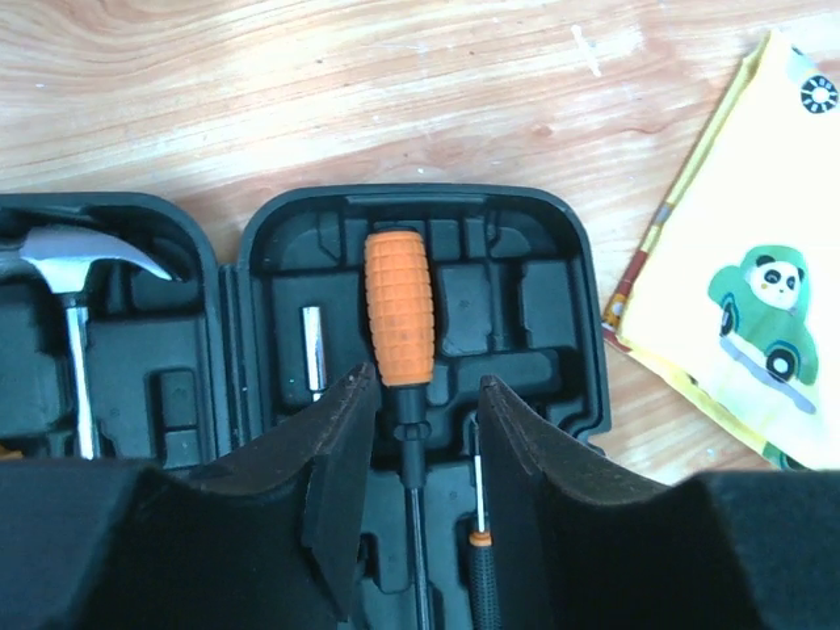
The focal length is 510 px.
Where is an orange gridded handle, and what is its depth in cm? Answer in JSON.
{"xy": [400, 314], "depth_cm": 20.3}
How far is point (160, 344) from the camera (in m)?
0.190
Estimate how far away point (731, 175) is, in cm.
25.6
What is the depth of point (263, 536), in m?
0.051
